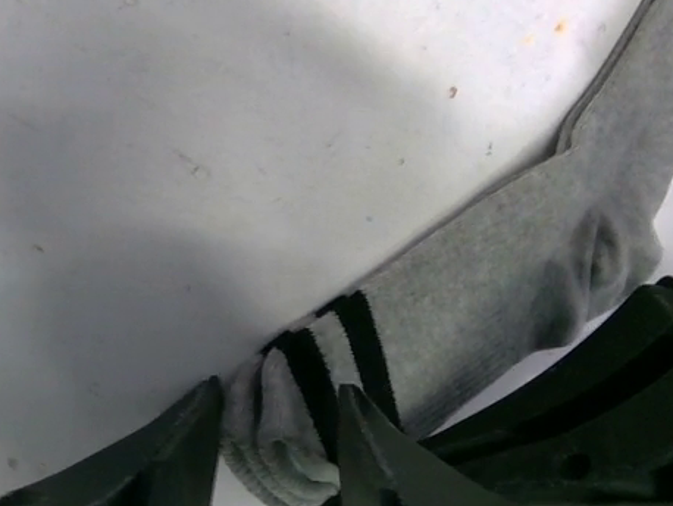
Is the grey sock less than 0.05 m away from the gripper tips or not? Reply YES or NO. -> NO.
